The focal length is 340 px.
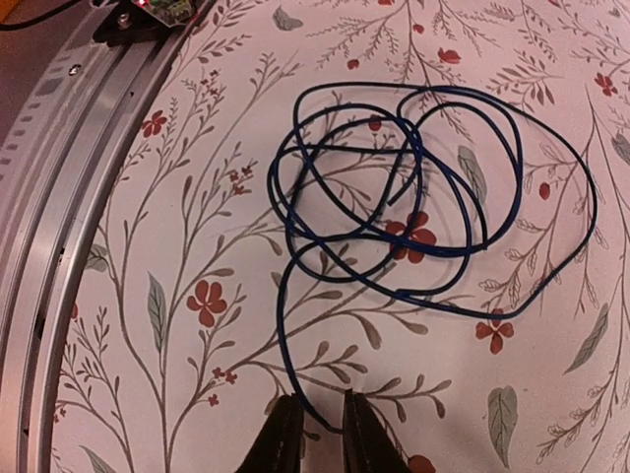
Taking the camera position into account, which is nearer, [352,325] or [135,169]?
[352,325]

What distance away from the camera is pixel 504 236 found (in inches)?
4.47

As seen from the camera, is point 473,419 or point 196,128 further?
point 196,128

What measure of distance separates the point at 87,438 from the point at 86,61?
0.736ft

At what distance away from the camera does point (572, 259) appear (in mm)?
108

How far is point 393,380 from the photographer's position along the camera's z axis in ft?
0.336

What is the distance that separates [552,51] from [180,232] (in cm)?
21.9

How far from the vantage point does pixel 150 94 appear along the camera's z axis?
0.502ft

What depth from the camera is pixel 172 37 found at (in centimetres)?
16.5

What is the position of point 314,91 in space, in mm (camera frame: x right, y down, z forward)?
(-1, -64, 141)

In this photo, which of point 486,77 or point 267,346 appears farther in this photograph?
point 486,77

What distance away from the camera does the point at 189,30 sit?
0.167 metres

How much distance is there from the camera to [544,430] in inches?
3.52

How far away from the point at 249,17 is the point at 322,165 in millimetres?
113

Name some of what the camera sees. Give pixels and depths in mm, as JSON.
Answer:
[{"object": "coil", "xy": [404, 177], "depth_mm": 124}]

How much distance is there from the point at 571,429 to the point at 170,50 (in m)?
0.266

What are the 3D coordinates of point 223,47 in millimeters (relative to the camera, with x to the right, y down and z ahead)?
(-50, -100, 157)

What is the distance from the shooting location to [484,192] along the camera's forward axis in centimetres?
12.0
